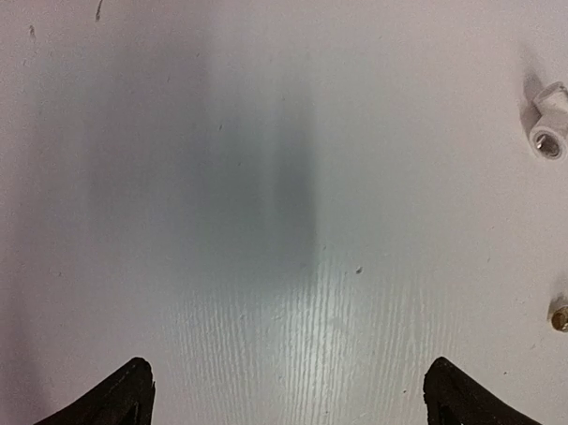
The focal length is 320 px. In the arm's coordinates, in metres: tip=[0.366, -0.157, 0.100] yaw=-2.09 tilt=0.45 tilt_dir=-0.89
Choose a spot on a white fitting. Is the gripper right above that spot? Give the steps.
White fitting: pixel (553, 137)
Going straight down, the gripper lands at: (265, 295)
Gap right in the image ≈ 0.218 m
Gap up in the image ≈ 0.108 m
Image right, in the arm's axes = (cos(yaw), sin(yaw)) = (cos(-2.09), sin(-2.09)) = (-0.496, -0.868)
Image up, in the arm's axes = (-sin(yaw), cos(yaw)) = (0.868, -0.496)
Move = gap right · image right + gap up · image up = 0.218 · (-0.496, -0.868) + 0.108 · (0.868, -0.496) = (-0.014, -0.243) m
Goal = tip + move = (0.366, -0.157) + (-0.014, -0.243) = (0.352, -0.400) m
Distance to move = √((-0.014)² + (-0.243)²) = 0.243 m
Lined up (within 0.02 m)? 0.243 ≥ 0.02, so no
